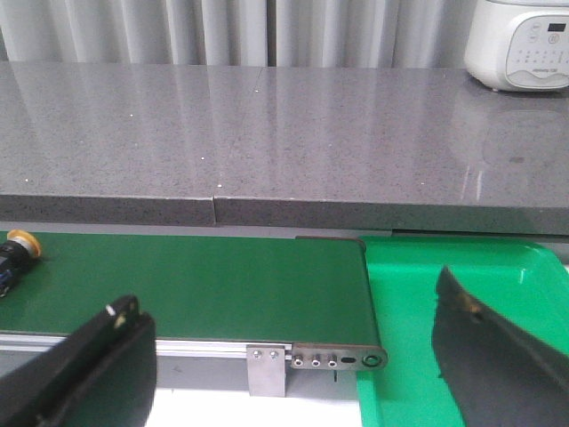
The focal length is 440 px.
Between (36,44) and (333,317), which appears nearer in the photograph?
(333,317)

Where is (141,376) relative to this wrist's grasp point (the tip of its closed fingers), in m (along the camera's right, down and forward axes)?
(-0.037, 0.011, -0.008)

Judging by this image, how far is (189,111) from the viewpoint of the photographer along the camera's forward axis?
2.616 ft

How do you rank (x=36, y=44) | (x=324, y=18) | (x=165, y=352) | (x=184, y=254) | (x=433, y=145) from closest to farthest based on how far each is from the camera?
(x=165, y=352)
(x=184, y=254)
(x=433, y=145)
(x=324, y=18)
(x=36, y=44)

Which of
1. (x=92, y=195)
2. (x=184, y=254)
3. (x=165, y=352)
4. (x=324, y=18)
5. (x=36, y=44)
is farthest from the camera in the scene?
(x=36, y=44)

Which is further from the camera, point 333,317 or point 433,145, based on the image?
point 433,145

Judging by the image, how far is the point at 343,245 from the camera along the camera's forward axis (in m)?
0.49

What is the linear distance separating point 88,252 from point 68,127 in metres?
0.33

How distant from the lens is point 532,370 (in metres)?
0.07

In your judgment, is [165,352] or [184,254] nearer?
[165,352]

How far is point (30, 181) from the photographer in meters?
0.57

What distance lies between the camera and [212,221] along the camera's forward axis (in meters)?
0.55

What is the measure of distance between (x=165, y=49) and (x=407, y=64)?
0.61 m

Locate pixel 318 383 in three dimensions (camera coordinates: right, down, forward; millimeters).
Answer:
(36, 174, 424)

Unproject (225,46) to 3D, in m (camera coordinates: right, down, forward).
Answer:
(-0.139, -0.387, 1.087)

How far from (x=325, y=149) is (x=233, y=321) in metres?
0.34

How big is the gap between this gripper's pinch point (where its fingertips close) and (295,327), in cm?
28.7

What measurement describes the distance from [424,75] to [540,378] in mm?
1047

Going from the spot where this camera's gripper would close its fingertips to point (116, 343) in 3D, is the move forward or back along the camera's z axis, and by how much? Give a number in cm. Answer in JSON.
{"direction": "back", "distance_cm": 2.1}

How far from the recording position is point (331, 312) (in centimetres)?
40.8

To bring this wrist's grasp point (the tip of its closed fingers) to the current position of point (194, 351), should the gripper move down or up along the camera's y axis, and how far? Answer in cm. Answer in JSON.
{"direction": "down", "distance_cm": 9.8}

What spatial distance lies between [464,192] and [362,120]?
269 mm

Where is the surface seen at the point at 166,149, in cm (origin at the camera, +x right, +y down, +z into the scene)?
(-17.3, -8.1, 65.9)

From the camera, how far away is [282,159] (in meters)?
0.63

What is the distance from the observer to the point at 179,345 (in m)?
0.38

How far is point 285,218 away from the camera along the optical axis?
0.54 m

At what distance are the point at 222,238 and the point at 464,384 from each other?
1.360ft
